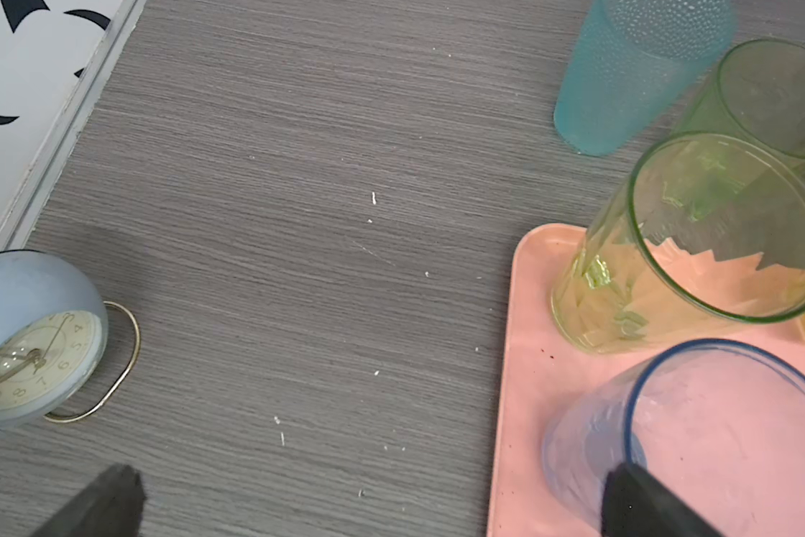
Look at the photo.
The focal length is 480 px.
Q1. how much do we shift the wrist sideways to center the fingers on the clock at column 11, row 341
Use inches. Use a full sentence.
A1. Centering the tool tip on the clock at column 11, row 341 calls for a sideways translation of 7.1in left.

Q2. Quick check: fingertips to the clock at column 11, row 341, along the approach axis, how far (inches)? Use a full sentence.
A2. The along-axis distance from the fingertips to the clock at column 11, row 341 works out to 5.3in.

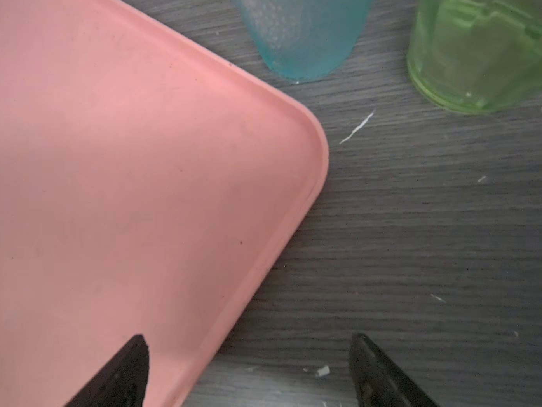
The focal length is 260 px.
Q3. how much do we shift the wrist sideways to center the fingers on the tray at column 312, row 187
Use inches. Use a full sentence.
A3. Centering the tool tip on the tray at column 312, row 187 calls for a sideways translation of 1.3in right.

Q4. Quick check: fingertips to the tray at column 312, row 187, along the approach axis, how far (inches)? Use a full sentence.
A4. The along-axis distance from the fingertips to the tray at column 312, row 187 works out to 2.3in.

